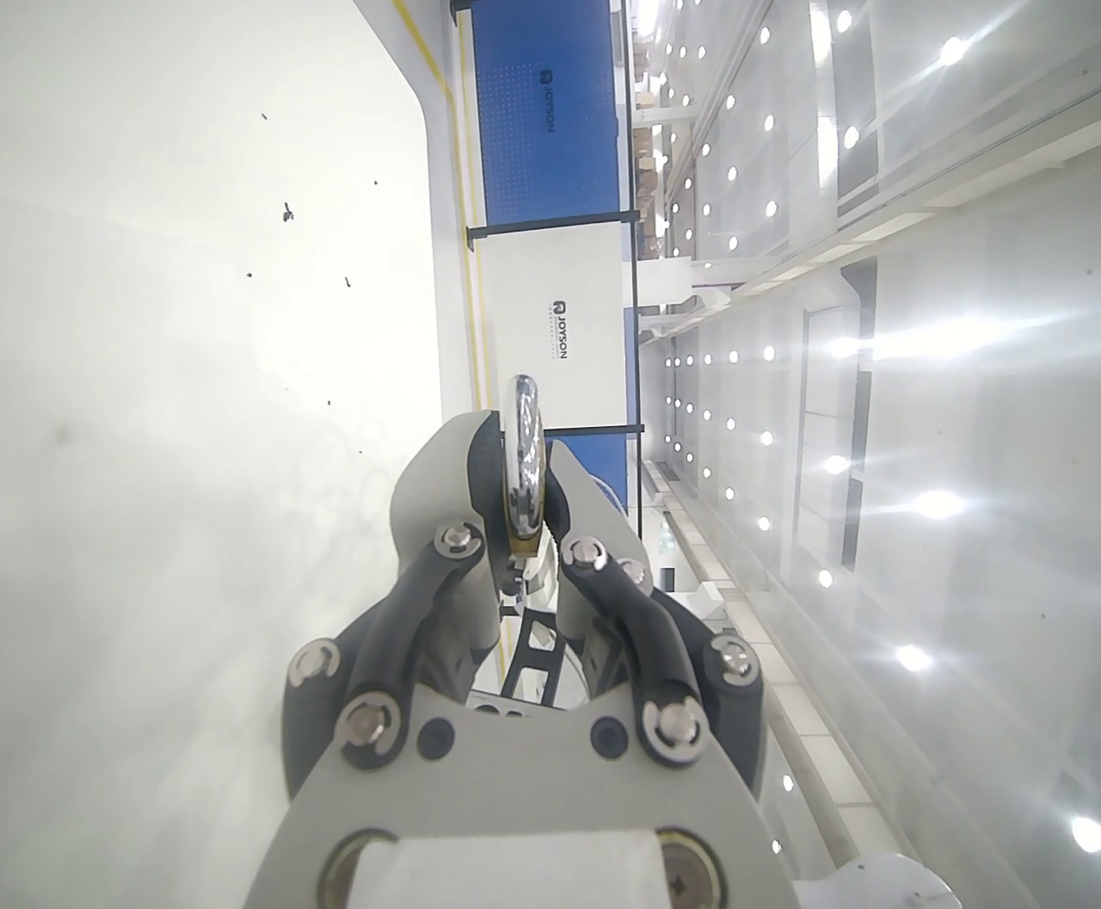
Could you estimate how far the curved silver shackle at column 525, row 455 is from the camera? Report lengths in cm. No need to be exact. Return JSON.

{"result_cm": 11}

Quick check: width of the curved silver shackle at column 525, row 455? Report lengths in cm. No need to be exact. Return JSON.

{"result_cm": 1}

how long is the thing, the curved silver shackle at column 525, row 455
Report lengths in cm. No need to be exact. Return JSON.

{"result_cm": 4}

